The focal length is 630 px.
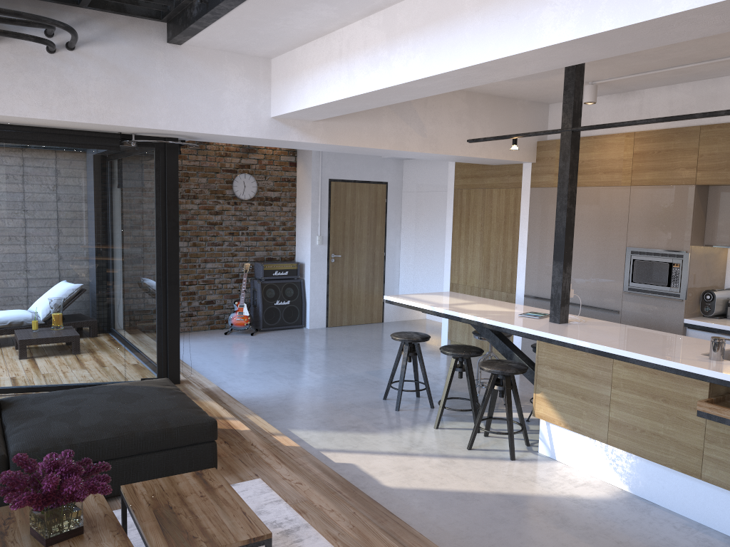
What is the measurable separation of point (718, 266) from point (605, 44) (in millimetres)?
3725

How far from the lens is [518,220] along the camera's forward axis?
6.89 metres

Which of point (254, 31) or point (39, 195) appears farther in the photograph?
point (39, 195)

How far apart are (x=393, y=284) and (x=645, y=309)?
455cm

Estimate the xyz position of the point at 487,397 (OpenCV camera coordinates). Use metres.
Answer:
(0.88, 0.83, 4.57)

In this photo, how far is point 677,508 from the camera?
145 inches

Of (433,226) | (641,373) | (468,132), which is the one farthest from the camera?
(433,226)

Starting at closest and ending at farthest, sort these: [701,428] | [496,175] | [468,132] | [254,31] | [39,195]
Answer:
[701,428]
[254,31]
[39,195]
[468,132]
[496,175]

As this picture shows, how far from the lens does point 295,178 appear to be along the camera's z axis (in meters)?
9.12

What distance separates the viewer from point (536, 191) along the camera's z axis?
666 centimetres

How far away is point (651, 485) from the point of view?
3826 mm

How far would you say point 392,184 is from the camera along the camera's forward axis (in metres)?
9.48

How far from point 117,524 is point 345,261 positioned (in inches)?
276

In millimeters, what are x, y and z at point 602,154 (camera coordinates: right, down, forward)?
(2241, -1211, 5958)

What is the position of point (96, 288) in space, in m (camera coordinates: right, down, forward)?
(-2.18, 0.05, 5.12)

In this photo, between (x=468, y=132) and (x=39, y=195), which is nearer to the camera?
(x=39, y=195)

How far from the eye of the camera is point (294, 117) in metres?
5.00

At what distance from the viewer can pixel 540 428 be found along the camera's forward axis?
14.9 ft

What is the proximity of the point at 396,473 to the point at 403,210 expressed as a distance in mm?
5933

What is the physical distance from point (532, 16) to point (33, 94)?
3.20 metres

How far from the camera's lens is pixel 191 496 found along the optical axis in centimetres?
254

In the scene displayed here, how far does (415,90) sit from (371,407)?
2866 millimetres

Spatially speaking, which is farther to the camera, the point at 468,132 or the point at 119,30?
the point at 468,132
